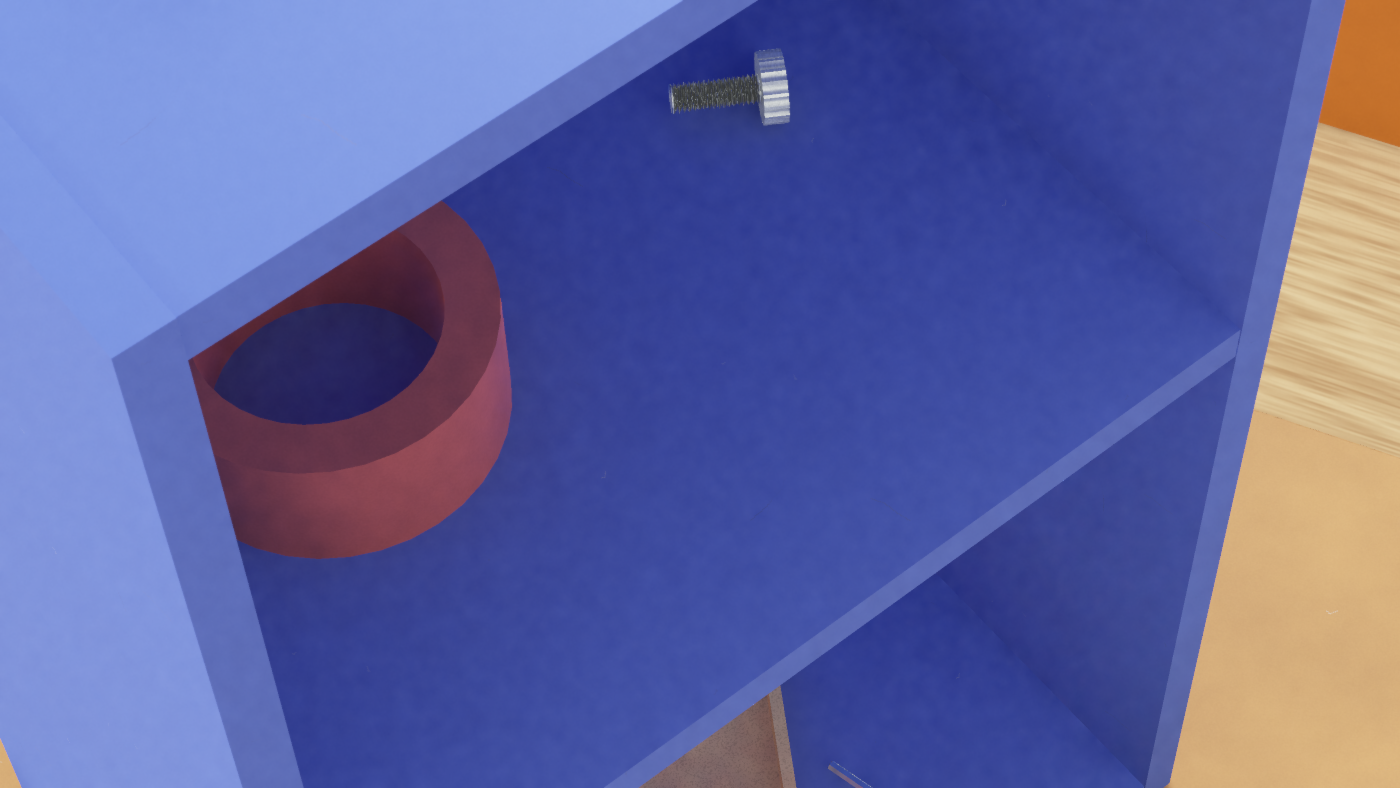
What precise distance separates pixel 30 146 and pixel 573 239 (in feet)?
1.268

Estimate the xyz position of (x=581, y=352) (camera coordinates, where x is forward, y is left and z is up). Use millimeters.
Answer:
(1009, 37, 13)

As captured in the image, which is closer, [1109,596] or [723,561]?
[723,561]

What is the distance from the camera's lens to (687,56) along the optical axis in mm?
1073

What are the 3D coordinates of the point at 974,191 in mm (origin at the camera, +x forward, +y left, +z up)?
(1040, -87, 64)

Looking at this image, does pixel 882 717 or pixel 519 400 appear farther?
pixel 882 717

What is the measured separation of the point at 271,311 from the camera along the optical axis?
101.4 cm

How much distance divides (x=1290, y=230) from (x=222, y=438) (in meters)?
0.323

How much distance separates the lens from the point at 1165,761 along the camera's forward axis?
126.7 centimetres

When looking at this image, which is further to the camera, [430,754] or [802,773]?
[802,773]

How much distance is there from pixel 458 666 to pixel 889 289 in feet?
0.606

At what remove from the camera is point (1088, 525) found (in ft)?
3.876

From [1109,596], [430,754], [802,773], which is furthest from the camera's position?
[802,773]

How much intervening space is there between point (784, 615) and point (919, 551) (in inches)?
1.79

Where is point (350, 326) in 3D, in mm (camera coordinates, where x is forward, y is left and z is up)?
(1016, 109, 21)

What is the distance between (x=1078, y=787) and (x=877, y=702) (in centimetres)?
8.6

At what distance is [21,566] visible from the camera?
88.0 cm

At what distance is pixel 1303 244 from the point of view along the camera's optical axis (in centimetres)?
258.1

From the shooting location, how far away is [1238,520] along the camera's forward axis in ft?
4.449

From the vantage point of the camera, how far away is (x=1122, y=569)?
1.178m

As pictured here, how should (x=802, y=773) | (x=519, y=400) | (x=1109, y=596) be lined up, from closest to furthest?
(x=519, y=400)
(x=1109, y=596)
(x=802, y=773)

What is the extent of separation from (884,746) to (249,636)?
58.2 cm

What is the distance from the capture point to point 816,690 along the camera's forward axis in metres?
1.300
